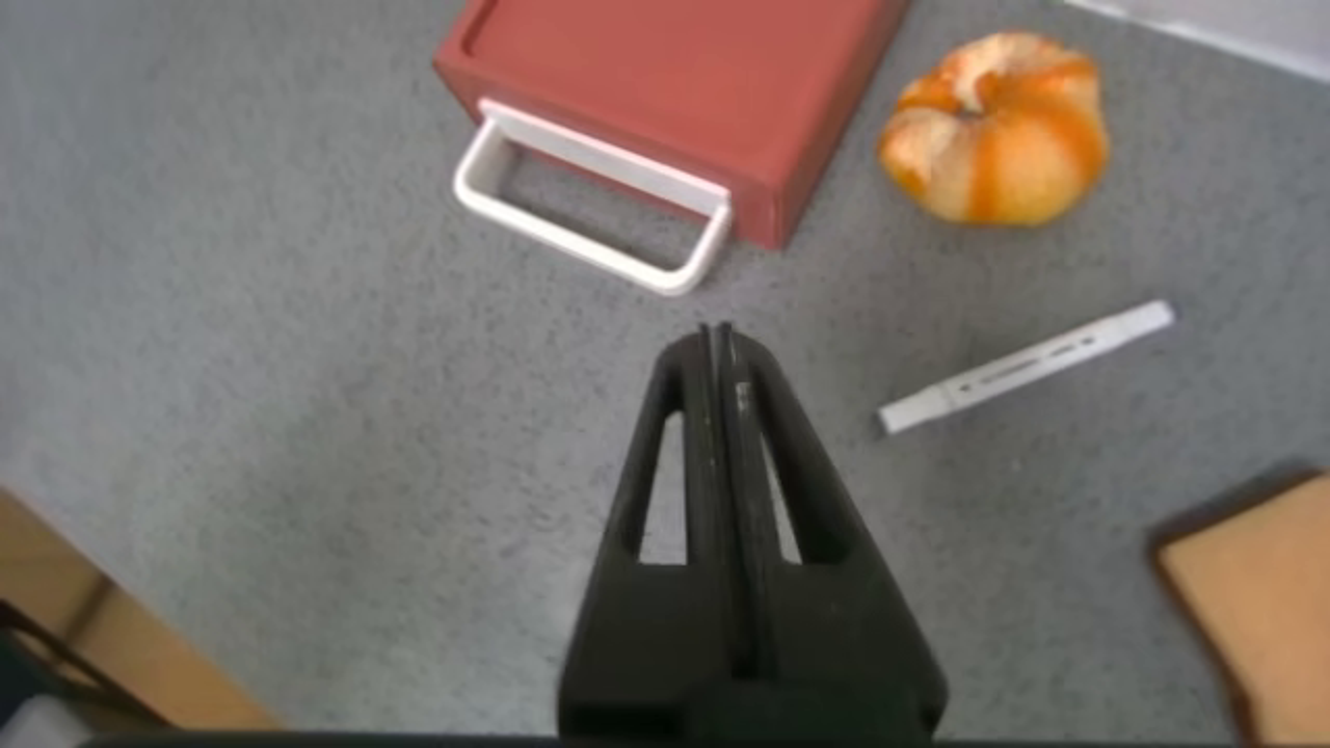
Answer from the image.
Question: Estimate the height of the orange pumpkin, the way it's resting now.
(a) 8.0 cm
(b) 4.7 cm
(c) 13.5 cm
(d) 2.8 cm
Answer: b

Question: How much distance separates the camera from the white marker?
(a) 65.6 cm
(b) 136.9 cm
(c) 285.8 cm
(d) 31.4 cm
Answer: d

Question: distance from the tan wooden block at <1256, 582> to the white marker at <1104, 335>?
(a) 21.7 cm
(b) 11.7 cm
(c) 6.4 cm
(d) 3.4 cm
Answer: b

